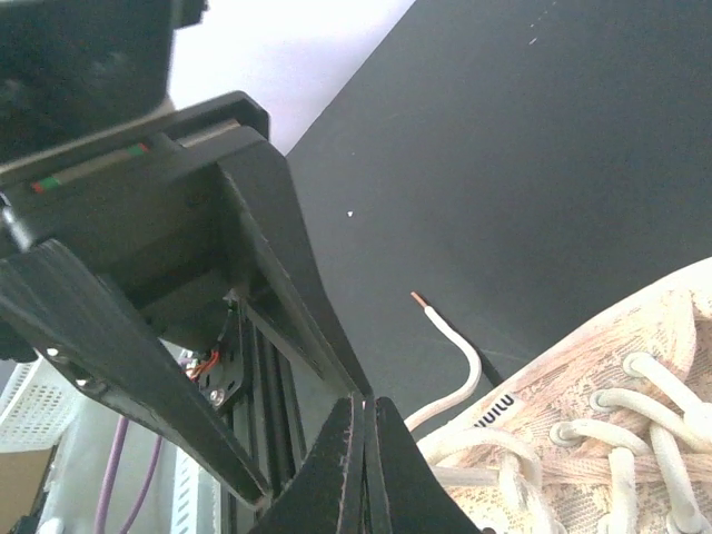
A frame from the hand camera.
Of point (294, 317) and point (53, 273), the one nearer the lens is point (53, 273).
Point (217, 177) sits 13 cm from the camera.
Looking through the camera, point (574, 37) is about 30 cm away.
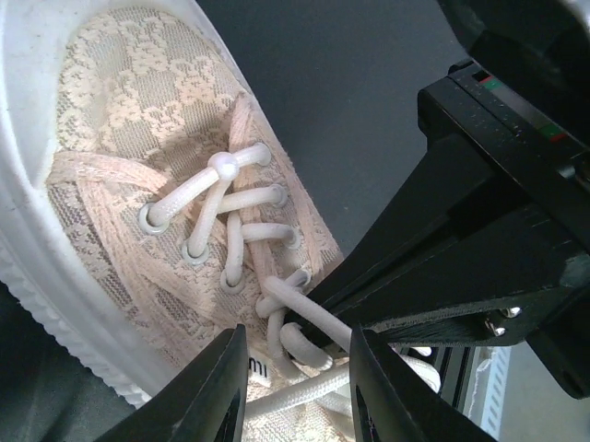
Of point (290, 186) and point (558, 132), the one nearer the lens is point (558, 132).
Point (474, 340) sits 12 cm from the camera.
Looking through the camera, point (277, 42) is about 22 cm away.
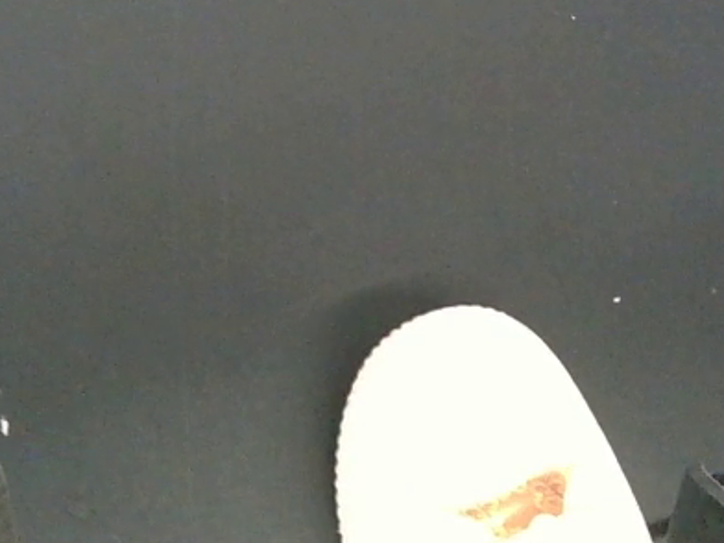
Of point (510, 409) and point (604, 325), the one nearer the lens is point (510, 409).
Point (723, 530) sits 8 cm from the camera.
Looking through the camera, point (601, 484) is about 24 cm away.
